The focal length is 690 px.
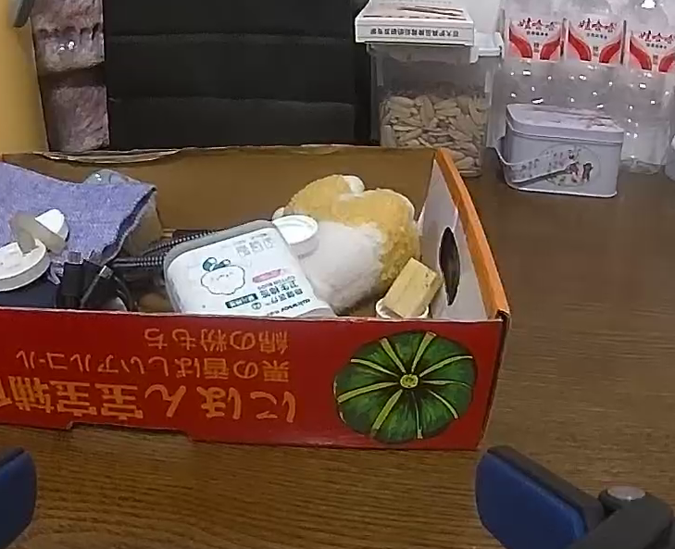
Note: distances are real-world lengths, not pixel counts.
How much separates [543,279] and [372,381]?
211mm

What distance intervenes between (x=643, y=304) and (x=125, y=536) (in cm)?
34.0

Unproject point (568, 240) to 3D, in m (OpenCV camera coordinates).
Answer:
(0.174, -0.026, 0.500)

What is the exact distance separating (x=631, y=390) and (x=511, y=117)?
0.311 metres

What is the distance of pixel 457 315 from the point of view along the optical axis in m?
0.340

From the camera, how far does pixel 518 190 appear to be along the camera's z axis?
590 mm

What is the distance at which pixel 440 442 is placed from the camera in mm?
298

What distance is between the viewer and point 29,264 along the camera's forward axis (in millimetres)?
343

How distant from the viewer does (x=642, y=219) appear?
0.542 metres

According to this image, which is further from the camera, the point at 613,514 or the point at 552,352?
the point at 552,352

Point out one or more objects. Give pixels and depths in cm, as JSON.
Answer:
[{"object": "yellow plush toy", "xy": [354, 230], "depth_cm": 38.8}, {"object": "small tan block", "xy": [409, 291], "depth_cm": 38.0}, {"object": "white jar", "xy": [243, 272], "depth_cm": 31.8}, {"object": "purple cloth", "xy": [30, 203], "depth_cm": 40.7}, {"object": "red cardboard box", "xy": [168, 397], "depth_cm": 28.7}, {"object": "white cap", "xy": [16, 268], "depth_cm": 34.2}]

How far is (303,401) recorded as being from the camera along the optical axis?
28.6 centimetres

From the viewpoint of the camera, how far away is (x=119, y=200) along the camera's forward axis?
0.403 metres

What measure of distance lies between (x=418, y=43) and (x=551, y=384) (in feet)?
0.988

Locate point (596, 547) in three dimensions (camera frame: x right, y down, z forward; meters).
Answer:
(0.032, 0.033, 0.075)

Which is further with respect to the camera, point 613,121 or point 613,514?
point 613,121

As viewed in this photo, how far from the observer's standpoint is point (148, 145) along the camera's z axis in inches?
24.52
